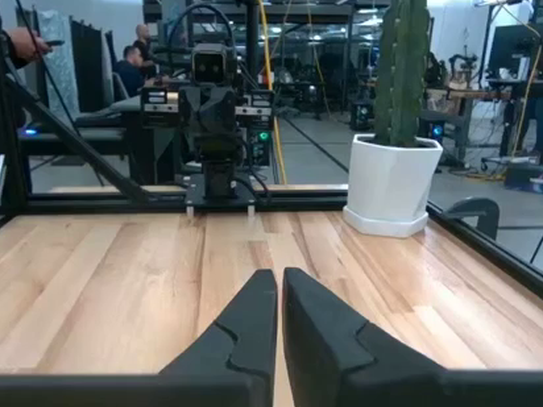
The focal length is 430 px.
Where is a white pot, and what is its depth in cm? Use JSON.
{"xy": [390, 177], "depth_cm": 62.4}
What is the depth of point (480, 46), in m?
5.241
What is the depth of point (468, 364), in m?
0.376
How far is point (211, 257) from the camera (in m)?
0.588
